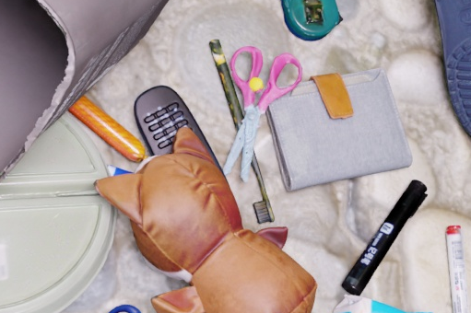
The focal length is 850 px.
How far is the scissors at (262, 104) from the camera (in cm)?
78.9
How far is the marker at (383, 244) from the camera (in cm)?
80.3
